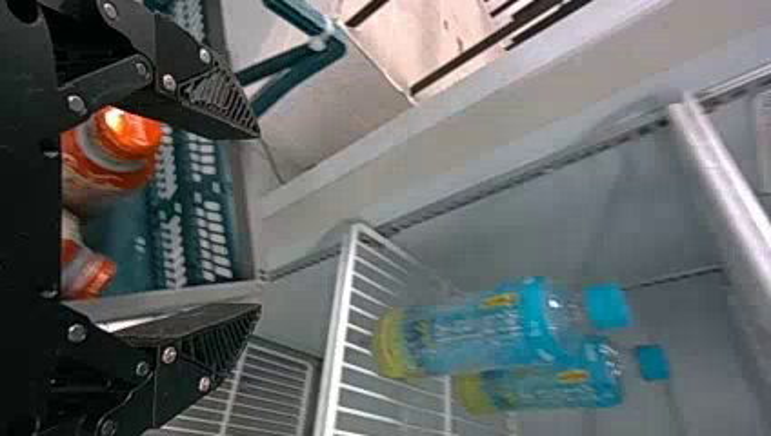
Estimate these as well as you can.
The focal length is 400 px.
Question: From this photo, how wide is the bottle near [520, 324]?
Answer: About 5.7 centimetres.

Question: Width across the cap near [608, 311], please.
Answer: About 2.5 centimetres.

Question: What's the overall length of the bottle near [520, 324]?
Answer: About 20.3 centimetres.

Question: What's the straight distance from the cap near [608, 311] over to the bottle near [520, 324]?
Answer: About 5.8 centimetres.

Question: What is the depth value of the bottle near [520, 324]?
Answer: About 27.7 centimetres.

